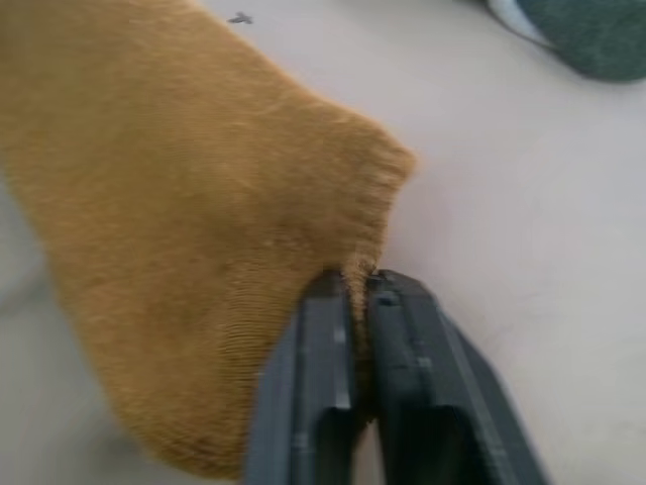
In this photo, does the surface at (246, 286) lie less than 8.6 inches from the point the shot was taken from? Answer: Yes.
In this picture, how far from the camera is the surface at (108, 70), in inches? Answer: Approx. 4.6 inches.
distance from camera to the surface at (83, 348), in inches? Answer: Approx. 3.5 inches.
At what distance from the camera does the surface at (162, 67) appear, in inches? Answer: Approx. 4.6 inches.
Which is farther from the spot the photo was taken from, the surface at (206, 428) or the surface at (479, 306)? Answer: The surface at (479, 306).
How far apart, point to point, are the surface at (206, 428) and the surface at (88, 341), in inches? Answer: Approx. 1.4 inches.
